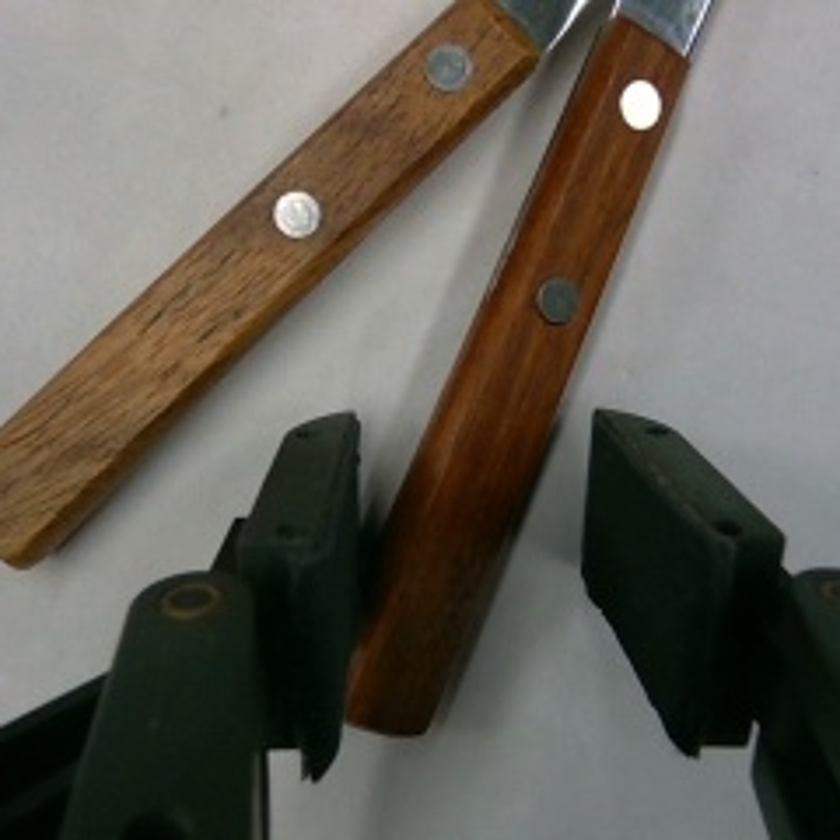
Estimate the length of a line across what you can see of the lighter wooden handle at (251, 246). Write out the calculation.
Real span ≈ 1.4 cm
Endpoints: (223, 218), (302, 297)
Apparent span = √((302 − 223)² + (297 − 218)²) = 112 px
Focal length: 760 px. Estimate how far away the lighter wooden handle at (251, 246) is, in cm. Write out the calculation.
Distance from the camera = focal length × real span ÷ apparent span = 760 × 1.4 ÷ 112 = 9.5 cm
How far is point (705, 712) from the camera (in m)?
0.071
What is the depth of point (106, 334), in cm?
9.8
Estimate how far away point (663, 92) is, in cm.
9.6
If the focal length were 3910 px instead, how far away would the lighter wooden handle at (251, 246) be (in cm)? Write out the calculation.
Distance from the camera = focal length × real span ÷ apparent span = 3910 × 1.4 ÷ 112 = 48.9 cm
